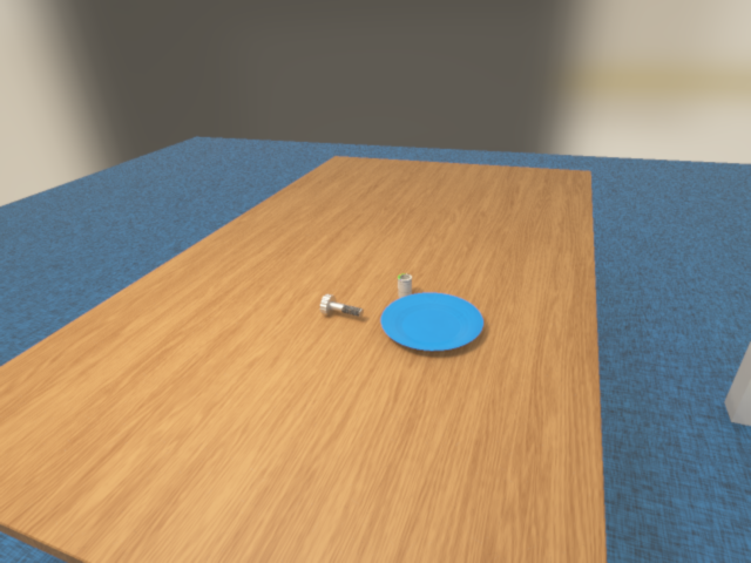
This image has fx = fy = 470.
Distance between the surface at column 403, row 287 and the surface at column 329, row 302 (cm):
18.0
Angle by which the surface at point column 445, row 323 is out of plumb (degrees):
90
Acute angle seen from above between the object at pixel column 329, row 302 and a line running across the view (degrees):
26
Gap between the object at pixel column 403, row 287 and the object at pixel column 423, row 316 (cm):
1.7
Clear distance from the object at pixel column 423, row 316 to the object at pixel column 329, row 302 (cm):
4.3
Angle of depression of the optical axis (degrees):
30
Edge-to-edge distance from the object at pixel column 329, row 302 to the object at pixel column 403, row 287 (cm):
11.9
